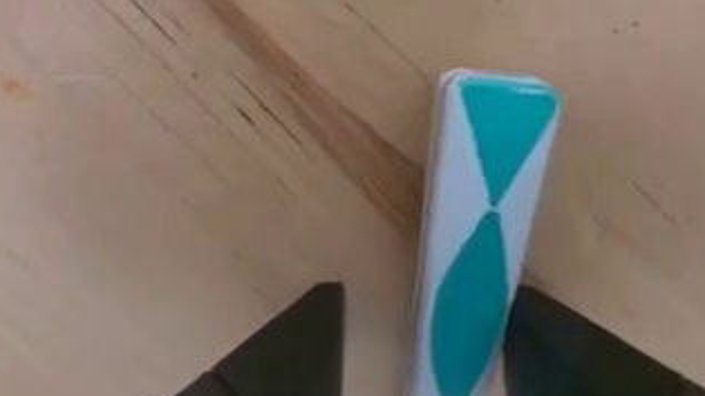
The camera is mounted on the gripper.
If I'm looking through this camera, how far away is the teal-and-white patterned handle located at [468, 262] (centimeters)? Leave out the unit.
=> 9.5
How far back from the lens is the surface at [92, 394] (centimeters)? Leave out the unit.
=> 11.7
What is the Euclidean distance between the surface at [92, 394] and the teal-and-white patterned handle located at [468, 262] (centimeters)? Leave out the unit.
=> 6.5
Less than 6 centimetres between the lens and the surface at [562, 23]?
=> No.
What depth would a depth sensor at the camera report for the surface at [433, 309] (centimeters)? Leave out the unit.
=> 9.8
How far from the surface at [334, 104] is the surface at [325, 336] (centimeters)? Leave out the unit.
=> 3.3
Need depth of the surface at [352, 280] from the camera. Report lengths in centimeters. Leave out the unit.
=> 11.0
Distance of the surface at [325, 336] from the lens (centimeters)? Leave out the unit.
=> 8.6
